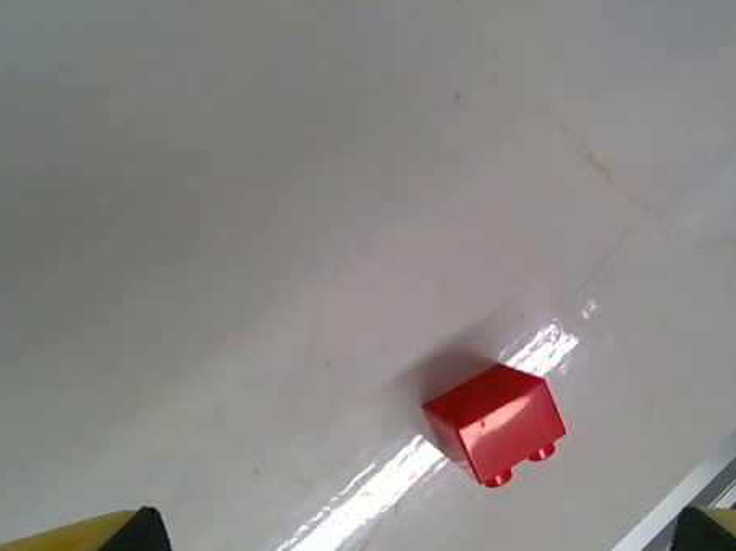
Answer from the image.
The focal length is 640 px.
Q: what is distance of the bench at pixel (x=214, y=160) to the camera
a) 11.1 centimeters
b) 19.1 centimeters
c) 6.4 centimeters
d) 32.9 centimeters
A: b)
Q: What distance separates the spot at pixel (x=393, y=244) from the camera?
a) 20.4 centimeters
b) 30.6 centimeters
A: a)
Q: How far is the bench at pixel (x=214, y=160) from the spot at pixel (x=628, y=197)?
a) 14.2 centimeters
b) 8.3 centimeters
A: a)
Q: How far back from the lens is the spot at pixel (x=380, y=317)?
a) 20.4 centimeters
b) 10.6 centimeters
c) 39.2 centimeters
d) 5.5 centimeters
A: a)
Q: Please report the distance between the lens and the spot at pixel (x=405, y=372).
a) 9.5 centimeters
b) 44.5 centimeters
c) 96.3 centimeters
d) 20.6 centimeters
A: d)
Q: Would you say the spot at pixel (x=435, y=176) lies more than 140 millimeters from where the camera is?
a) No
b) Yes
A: b)
